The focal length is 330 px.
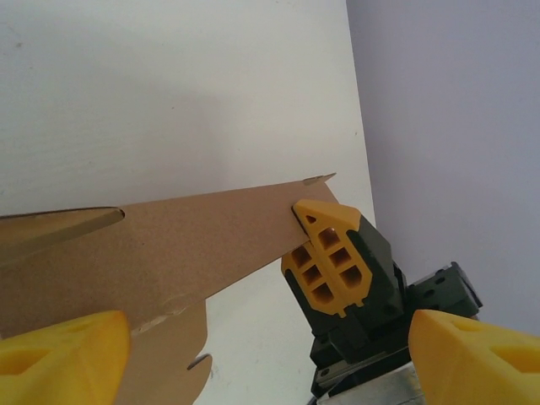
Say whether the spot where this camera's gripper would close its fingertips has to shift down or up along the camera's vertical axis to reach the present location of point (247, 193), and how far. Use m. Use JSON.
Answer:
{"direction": "up", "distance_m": 0.039}

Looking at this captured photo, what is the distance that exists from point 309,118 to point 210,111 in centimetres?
19.0

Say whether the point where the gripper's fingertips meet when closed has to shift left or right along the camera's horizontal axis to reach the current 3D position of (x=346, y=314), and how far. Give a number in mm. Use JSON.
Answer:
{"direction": "right", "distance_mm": 37}

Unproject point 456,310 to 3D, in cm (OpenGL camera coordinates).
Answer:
(8.6, -4.9, -14.8)

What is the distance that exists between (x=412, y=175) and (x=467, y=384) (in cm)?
62.7

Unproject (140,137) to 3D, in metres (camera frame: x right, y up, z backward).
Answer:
(-0.108, 0.055, -0.283)

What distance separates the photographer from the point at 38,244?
0.083 metres

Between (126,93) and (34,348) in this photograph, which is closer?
(34,348)

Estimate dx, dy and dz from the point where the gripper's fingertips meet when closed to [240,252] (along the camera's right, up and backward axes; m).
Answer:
(-0.012, 0.014, -0.040)

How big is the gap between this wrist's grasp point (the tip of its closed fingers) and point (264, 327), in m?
0.329

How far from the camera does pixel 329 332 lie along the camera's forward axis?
168 millimetres

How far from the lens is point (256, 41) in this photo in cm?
39.8

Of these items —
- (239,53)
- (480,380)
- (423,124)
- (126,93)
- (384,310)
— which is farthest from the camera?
(423,124)

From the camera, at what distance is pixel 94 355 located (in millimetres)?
77

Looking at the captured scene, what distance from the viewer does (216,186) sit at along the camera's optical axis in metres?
0.346

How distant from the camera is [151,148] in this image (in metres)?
0.290

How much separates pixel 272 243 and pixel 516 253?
613 mm

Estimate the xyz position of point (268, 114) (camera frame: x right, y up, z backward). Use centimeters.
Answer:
(0.2, 11.0, -41.3)

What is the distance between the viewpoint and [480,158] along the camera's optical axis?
0.566 metres

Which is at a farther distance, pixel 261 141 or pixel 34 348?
pixel 261 141

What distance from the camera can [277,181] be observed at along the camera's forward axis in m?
0.424

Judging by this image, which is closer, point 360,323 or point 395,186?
point 360,323

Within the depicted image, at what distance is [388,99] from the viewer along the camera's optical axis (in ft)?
2.049

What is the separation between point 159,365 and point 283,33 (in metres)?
0.416

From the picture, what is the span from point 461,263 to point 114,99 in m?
0.653

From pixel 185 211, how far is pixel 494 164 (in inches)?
23.87

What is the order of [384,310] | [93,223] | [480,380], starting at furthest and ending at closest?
[384,310] > [93,223] > [480,380]
